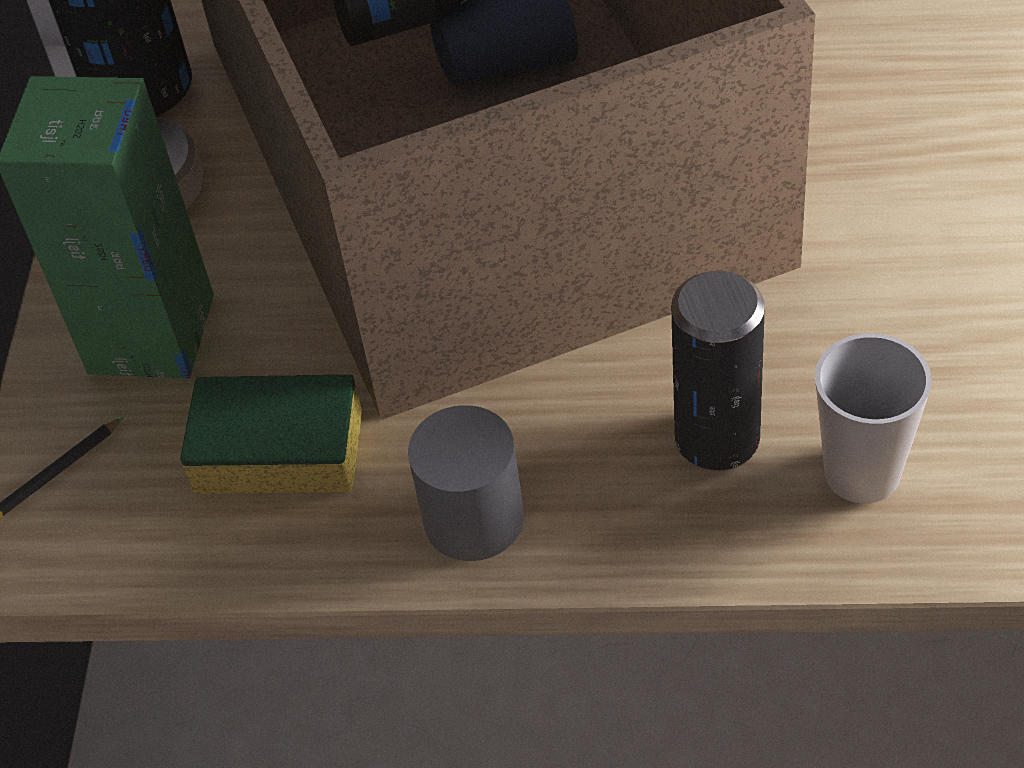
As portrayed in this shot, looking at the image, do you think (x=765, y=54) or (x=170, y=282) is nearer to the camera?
(x=765, y=54)

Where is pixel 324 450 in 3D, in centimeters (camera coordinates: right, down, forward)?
(-11.5, 4.1, 112.5)

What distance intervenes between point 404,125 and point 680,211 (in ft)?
0.934

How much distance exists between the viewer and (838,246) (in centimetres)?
124.0

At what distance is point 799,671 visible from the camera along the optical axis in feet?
6.805

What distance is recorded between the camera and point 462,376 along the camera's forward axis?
1.182 m

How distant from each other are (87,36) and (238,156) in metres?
0.135

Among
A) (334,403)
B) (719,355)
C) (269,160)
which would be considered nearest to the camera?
(719,355)

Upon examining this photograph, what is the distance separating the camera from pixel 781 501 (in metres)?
1.118

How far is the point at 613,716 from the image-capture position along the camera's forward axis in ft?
6.757

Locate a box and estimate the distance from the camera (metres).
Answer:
(108, 224), 1.102 metres

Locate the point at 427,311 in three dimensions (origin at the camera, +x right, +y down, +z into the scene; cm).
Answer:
(-5.2, -4.4, 112.2)

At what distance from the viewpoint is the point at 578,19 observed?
1.399 metres

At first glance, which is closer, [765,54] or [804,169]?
[765,54]

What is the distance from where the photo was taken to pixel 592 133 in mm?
1062

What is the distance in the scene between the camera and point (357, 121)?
1351mm

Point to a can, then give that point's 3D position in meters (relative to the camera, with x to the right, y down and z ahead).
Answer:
(717,369), at (0.118, -0.008, 1.052)

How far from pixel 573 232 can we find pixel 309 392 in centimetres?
19.5

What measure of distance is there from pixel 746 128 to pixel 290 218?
14.03 inches
